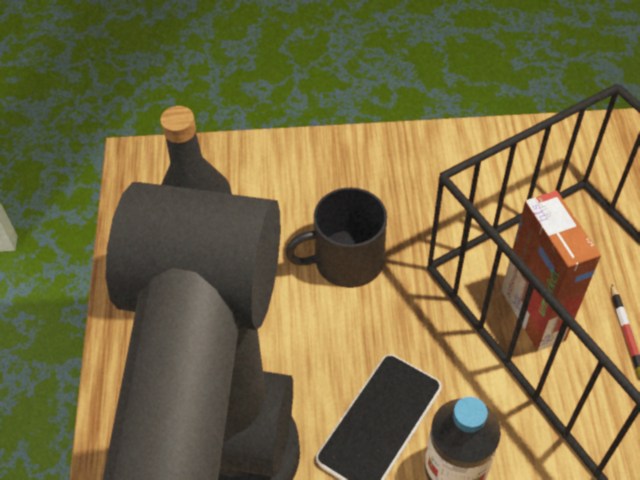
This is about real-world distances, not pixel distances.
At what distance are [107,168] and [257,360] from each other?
1.678ft

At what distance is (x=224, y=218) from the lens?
63.3cm

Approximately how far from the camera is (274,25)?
2.584m

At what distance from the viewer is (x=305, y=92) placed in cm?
243.2

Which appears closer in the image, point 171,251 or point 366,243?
point 171,251

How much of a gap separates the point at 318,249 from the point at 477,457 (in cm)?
31.4

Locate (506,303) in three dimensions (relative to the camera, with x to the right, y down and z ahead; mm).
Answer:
(217, 74, 1060)

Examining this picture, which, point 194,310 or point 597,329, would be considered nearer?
point 194,310

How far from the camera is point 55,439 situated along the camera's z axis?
6.179 ft

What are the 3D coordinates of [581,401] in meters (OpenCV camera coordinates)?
(0.255, 0.158, 0.889)

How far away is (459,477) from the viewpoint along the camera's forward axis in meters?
0.884

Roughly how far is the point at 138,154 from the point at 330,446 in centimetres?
48.2

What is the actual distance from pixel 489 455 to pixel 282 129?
0.549 m

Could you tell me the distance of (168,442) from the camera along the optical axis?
57.0cm

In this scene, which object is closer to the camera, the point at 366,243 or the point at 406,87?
the point at 366,243

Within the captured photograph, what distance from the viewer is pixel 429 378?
99.9 cm

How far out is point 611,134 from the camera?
1205 millimetres
